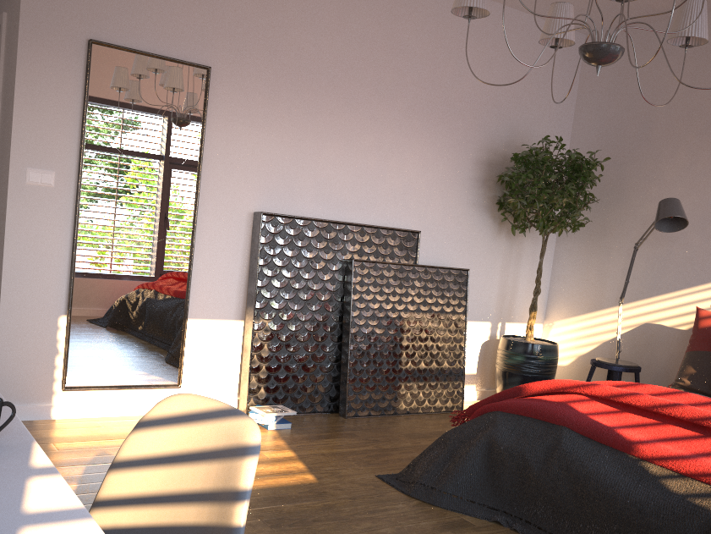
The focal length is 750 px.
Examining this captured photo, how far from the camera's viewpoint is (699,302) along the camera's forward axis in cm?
511

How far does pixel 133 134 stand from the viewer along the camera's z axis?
13.3 feet

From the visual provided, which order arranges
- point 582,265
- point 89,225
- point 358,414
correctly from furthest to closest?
point 582,265, point 358,414, point 89,225

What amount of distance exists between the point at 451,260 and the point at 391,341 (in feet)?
2.92

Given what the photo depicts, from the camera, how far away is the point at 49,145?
3823mm

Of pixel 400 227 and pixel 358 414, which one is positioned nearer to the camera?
pixel 358 414

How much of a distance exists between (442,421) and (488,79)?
97.0 inches

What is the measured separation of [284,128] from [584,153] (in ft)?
8.55

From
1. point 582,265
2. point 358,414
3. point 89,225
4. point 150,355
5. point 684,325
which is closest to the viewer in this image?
point 89,225

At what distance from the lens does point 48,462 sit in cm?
121

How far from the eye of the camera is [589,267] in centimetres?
584

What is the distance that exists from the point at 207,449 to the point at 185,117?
3.28 m

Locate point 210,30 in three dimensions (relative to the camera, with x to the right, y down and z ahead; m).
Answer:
(-0.82, -1.33, 4.27)

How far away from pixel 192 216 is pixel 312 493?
180 centimetres

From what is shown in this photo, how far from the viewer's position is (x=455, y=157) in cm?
542

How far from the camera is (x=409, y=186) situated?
5.20 meters

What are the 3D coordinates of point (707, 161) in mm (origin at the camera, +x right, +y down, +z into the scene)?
(2352, -703, 5157)

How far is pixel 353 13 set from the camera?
4.80 metres

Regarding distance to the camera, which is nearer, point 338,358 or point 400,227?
point 338,358

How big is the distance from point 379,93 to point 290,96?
2.21 ft

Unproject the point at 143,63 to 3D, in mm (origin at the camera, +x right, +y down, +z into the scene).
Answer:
(-1144, -1096, 4053)

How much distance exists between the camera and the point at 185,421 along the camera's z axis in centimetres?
129

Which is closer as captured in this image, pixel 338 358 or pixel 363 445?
pixel 363 445
